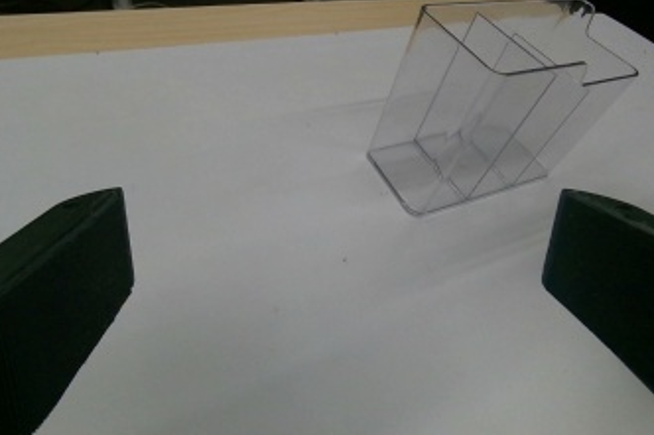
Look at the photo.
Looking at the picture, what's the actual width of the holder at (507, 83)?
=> approximately 16.3 cm
